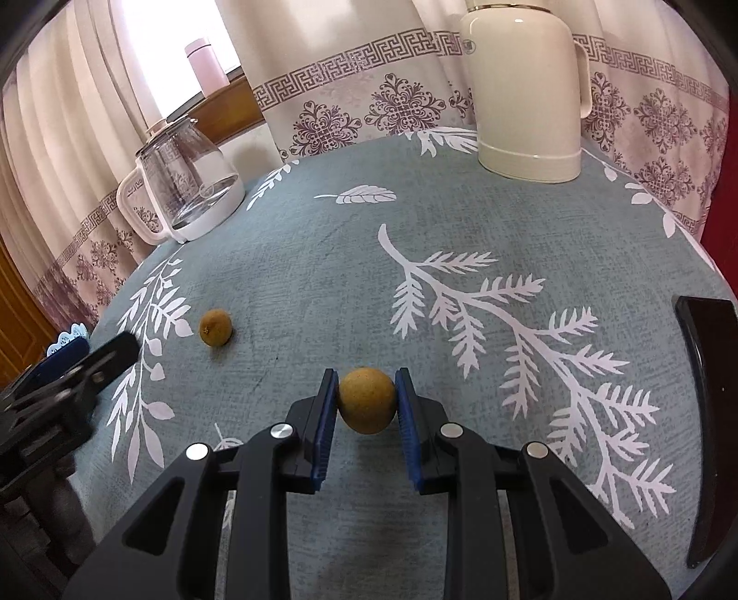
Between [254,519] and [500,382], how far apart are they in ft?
0.376

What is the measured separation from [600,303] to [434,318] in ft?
0.342

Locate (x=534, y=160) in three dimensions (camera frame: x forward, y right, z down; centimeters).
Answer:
(21.4, 16.2, -13.9)

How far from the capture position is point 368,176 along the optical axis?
12.27 inches

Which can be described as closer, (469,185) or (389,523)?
(389,523)

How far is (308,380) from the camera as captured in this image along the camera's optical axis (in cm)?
15.4

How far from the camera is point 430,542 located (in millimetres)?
82

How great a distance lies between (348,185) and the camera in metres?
0.309

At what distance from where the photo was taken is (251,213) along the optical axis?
1.156 feet

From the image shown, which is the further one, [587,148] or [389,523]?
[587,148]

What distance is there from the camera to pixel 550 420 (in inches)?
3.89

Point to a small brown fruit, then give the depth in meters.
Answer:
(366, 399), 0.105 meters

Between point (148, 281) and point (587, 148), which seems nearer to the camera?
point (587, 148)

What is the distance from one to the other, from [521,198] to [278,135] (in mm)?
432

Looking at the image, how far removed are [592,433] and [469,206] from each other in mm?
191

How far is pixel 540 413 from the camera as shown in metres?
0.103

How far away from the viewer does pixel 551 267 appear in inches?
6.00

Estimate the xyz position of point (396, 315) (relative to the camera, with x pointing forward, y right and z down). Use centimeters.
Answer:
(16.4, 1.7, 0.6)
